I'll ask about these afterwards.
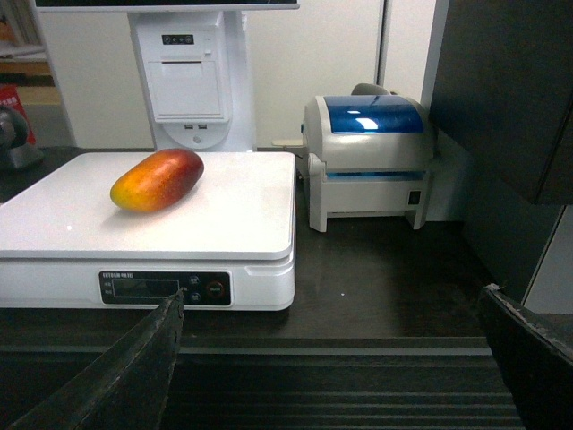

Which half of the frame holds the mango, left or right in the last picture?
Left.

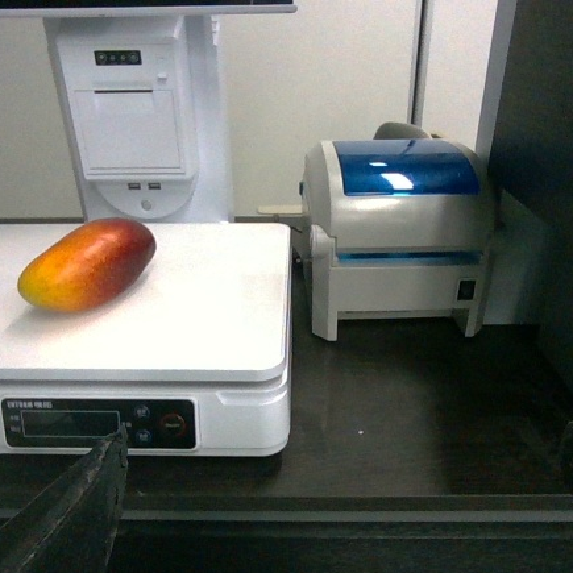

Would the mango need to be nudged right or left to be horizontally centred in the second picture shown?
Right.

